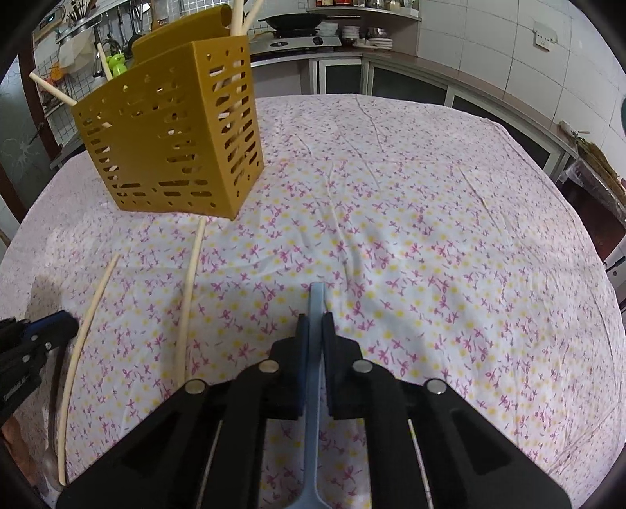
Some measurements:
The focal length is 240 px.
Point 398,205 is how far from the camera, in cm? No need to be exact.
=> It's 18 centimetres away.
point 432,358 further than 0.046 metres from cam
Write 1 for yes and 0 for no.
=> 1
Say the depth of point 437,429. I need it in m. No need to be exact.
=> Close to 0.05 metres.
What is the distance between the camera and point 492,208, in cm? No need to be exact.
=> 18 centimetres from the camera.
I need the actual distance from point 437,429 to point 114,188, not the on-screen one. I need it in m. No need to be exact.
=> Best guess: 0.28 metres.
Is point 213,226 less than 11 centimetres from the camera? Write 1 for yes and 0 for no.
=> 0
